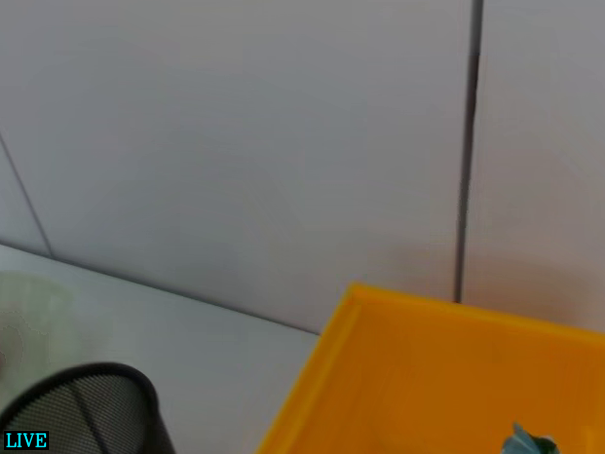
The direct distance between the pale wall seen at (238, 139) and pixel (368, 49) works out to 0.11 m.
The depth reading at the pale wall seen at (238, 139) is 0.38 m.
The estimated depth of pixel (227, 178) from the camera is 0.40 m.
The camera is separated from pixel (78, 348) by 0.47 m.
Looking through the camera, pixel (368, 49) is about 0.30 m away.
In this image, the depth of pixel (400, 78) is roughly 0.30 m.
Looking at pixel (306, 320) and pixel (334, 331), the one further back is pixel (306, 320).
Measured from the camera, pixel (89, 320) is 0.50 m away.
